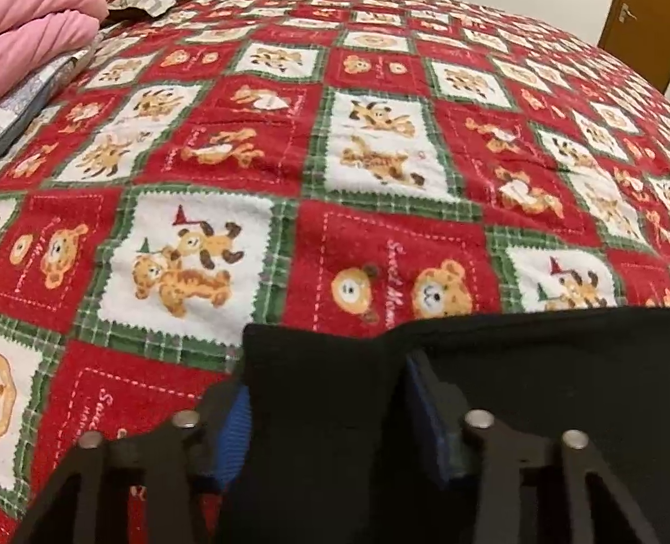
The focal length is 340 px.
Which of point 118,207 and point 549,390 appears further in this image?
point 118,207

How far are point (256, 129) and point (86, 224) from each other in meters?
0.13

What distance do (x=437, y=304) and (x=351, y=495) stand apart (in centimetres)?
8.6

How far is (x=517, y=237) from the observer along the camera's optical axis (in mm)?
168

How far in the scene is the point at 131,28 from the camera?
41.6cm

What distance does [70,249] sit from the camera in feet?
0.46

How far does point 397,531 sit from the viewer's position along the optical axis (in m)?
0.08

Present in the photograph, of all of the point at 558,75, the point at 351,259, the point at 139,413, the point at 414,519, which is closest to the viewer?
the point at 414,519

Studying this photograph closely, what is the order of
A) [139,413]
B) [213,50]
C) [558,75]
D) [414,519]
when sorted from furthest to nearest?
[558,75]
[213,50]
[139,413]
[414,519]

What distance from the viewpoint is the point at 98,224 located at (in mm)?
151

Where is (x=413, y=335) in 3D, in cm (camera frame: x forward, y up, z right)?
(11.6, -2.3, 2.8)

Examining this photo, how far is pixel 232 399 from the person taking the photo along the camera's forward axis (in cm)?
8.7

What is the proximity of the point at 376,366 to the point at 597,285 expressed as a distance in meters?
0.15

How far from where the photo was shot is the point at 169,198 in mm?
161

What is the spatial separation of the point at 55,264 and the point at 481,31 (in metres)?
0.73

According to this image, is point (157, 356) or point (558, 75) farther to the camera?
point (558, 75)

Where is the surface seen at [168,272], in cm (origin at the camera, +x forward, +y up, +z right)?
(13.7, 0.0, -7.4)

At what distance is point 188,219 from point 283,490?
127 millimetres

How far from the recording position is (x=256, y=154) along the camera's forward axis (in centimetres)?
18.7

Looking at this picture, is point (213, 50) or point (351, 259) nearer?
point (351, 259)

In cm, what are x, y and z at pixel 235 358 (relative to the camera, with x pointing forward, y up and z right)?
(11.9, -3.2, -3.7)

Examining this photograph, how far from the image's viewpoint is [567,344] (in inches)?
4.64

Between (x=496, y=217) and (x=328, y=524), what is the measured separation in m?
0.17
